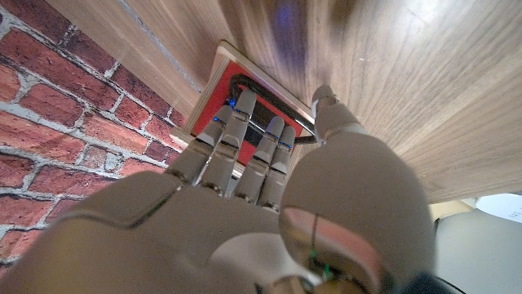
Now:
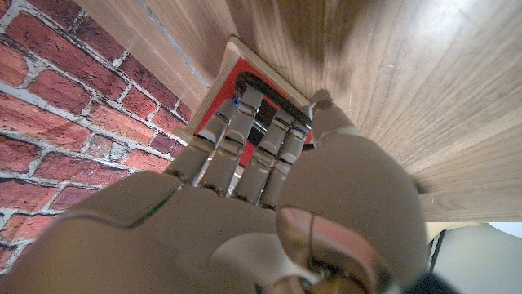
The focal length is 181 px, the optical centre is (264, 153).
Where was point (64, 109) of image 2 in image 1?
[57, 121]
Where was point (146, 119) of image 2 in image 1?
[139, 128]
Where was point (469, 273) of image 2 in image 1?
[464, 259]
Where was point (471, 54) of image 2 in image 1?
[423, 44]
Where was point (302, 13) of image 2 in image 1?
[281, 17]
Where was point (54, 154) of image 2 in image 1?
[48, 167]
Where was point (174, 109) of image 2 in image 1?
[167, 117]
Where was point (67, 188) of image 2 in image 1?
[62, 201]
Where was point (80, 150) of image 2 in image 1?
[74, 162]
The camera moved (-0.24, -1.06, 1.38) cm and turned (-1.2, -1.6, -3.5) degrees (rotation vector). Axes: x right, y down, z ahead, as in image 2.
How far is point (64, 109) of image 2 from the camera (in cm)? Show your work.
In image 1: (57, 121)
Lens distortion: small
Corrected for the turn = (57, 121) rotated by (1.2, 1.6, 3.5) degrees = (70, 106)
Disparity in x = 70 - 64 = 6 px, too small to triangulate
Depth by eye ≈ 39.2 cm
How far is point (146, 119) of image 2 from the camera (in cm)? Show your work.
In image 1: (139, 128)
Lens distortion: small
Corrected for the turn = (139, 128) rotated by (1.2, 1.6, 3.5) degrees = (148, 117)
Disparity in x = 148 - 146 = 2 px, too small to triangulate
Depth by eye ≈ 54.7 cm
